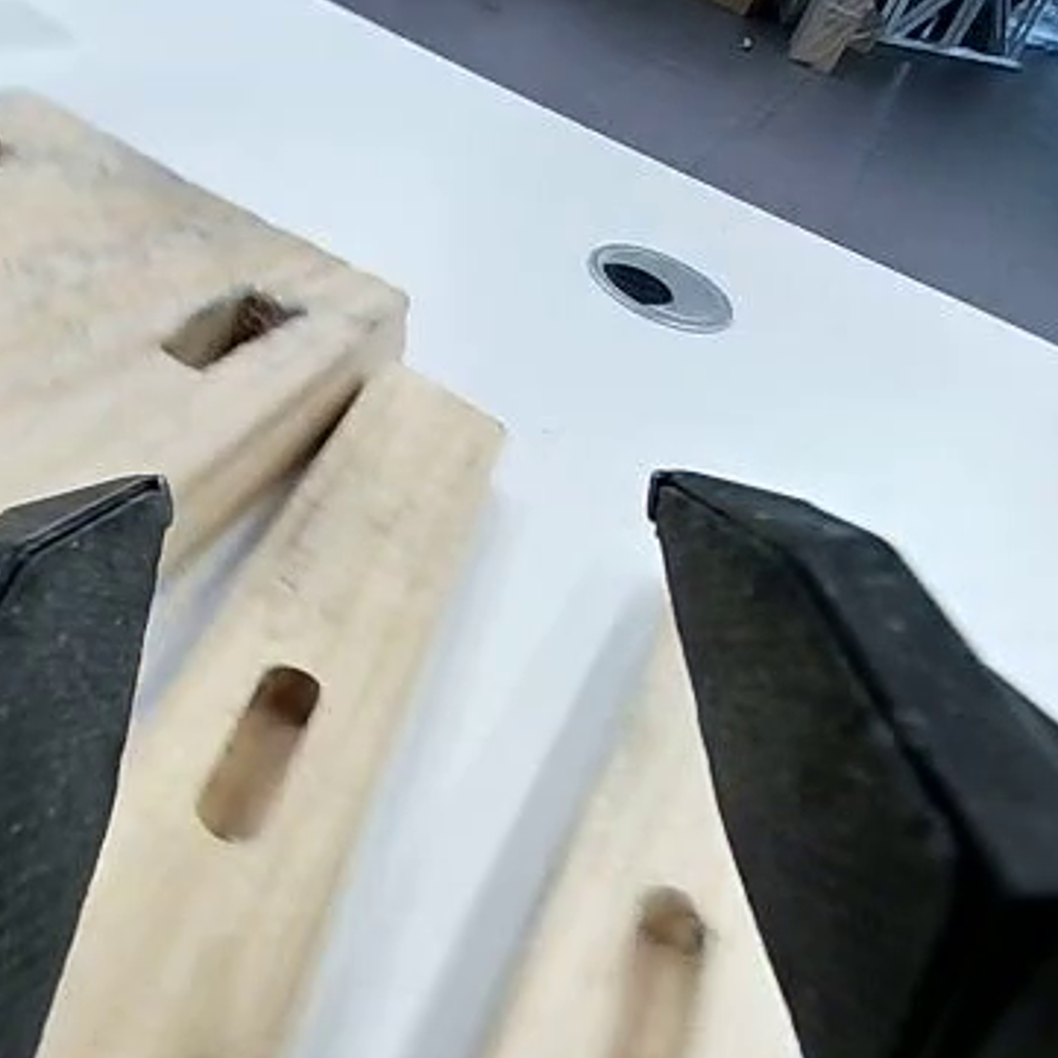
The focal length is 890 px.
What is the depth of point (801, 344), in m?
0.33
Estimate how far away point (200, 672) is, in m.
0.14
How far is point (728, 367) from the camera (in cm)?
30.0
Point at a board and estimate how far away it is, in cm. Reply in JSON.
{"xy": [200, 909], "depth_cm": 11.6}
